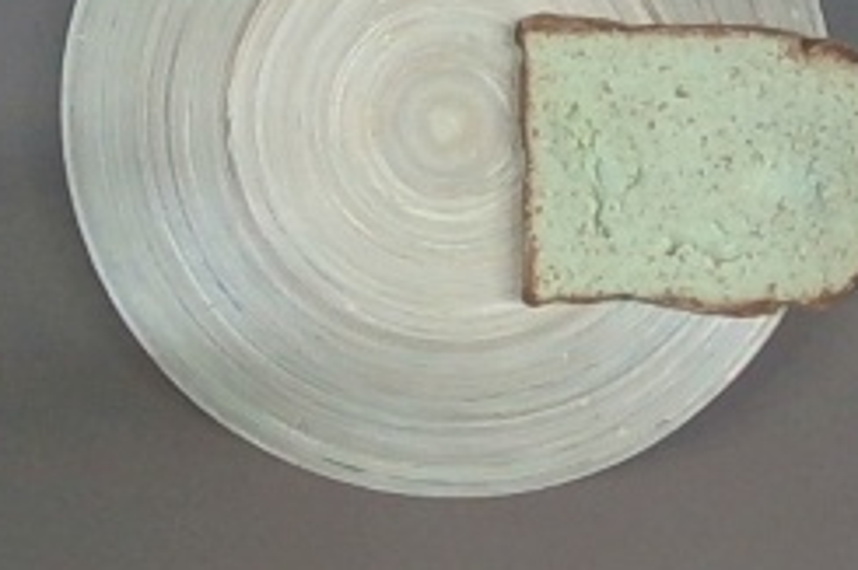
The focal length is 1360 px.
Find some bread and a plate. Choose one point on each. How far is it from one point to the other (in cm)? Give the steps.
Bread: pixel (709, 166), depth ≈ 51.6 cm
Plate: pixel (288, 78), depth ≈ 55.3 cm
Offset across the image ≈ 17.0 cm
Depth offset = 55.3 - 51.6 = 3.7 cm
Total distance = √(offset across the image² + depth offset²) = √(17.0² + 3.7²) = 17.4 cm
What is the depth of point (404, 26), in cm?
55.0
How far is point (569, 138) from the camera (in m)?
0.53
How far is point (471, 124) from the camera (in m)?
0.56
